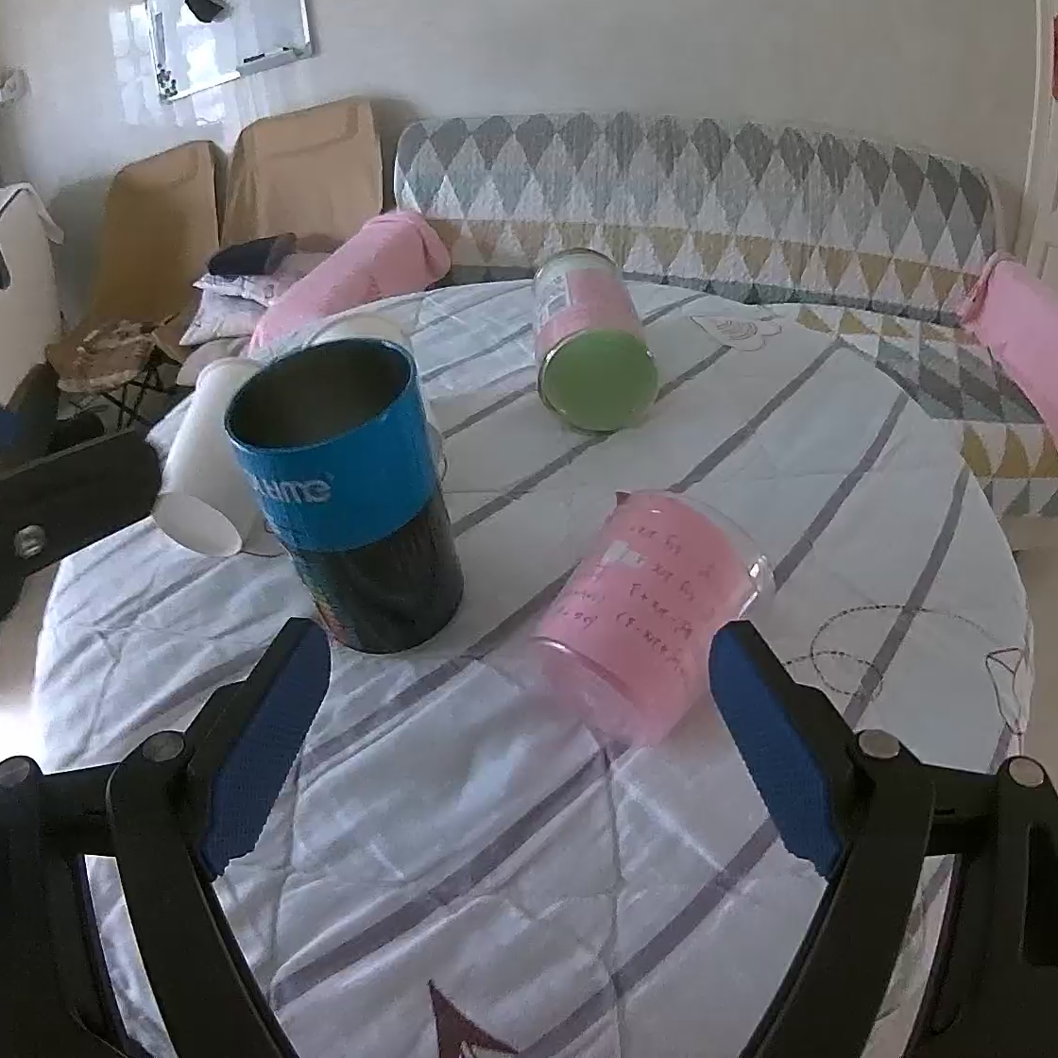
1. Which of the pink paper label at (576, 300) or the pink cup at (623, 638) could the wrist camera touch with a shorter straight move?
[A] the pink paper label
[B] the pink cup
[B]
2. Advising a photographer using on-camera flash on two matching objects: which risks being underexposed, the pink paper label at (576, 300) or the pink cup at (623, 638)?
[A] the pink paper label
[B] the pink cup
[A]
